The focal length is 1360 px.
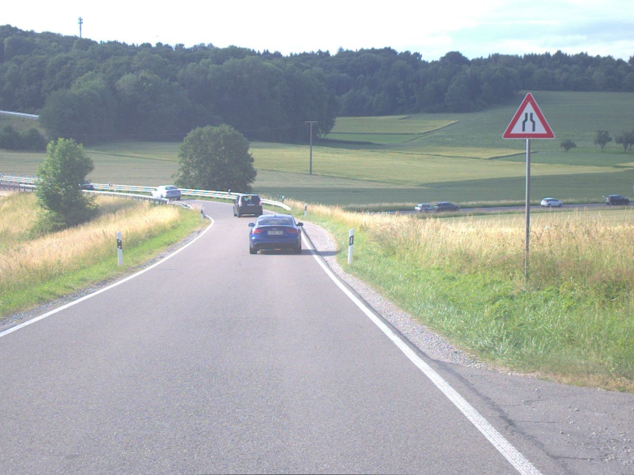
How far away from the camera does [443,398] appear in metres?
11.2

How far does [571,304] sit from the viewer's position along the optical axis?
18.6 metres

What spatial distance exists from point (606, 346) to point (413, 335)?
4.49 m

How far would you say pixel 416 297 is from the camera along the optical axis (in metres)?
23.8

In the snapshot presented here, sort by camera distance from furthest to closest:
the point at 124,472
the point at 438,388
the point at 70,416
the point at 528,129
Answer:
the point at 528,129 > the point at 438,388 > the point at 70,416 > the point at 124,472

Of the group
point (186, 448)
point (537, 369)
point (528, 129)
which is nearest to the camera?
point (186, 448)

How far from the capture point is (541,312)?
1883 centimetres

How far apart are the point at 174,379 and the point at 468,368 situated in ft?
10.7

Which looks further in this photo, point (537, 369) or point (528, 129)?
point (528, 129)

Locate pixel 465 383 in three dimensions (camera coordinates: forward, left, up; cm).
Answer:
(1233, -135, -132)

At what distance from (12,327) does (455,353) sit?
6.87 metres

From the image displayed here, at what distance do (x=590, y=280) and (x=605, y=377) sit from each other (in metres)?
6.01

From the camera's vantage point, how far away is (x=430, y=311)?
813 inches

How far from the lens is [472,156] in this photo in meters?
21.9

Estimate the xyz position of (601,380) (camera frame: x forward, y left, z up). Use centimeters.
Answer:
(1265, -264, -132)

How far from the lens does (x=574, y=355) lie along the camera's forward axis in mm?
14110

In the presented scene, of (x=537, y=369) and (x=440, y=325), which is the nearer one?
(x=537, y=369)

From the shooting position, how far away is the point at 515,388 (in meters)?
12.0

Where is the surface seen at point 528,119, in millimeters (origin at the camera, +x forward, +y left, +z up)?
(21786, -3377, 1875)

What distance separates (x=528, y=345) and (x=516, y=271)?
8.93 metres

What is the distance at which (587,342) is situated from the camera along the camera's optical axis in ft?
46.4

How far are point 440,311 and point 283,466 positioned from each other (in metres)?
12.6

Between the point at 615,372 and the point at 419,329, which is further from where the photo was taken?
the point at 419,329
